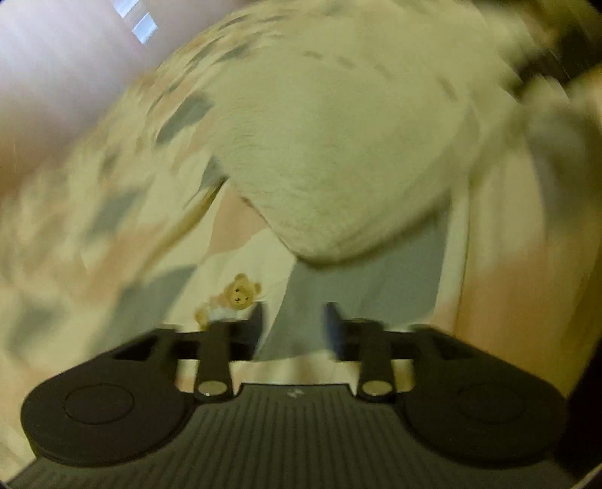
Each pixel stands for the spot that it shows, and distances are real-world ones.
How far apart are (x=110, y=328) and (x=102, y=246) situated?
17.3 centimetres

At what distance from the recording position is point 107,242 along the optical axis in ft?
1.217

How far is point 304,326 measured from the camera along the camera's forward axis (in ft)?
0.634

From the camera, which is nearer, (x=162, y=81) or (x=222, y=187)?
(x=222, y=187)

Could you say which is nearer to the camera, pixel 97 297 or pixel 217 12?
pixel 97 297

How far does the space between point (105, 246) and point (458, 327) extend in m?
0.456

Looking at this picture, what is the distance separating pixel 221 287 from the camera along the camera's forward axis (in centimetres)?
23.9

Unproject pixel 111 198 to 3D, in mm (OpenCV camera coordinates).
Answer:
(-356, -79, 451)

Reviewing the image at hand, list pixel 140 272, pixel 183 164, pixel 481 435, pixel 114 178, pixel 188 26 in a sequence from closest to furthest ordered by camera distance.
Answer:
pixel 481 435 → pixel 140 272 → pixel 183 164 → pixel 114 178 → pixel 188 26

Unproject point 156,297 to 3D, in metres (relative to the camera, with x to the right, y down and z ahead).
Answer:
(-0.144, 0.059, 0.260)

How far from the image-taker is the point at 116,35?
42.25 inches

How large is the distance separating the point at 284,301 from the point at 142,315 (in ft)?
0.524

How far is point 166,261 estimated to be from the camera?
283 mm

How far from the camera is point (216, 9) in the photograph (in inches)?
53.33

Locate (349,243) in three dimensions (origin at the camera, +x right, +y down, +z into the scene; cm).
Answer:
(4.0, 0.3, 21.1)

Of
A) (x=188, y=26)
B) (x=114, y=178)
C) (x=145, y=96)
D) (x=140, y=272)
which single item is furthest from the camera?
(x=188, y=26)

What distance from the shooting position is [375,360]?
0.073 meters

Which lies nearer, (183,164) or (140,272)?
(140,272)

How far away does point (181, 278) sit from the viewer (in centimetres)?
26.2

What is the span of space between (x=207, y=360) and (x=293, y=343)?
0.125m

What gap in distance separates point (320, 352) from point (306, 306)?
3.7 cm

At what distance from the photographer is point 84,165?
0.671 meters

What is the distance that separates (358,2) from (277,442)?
34.12 inches
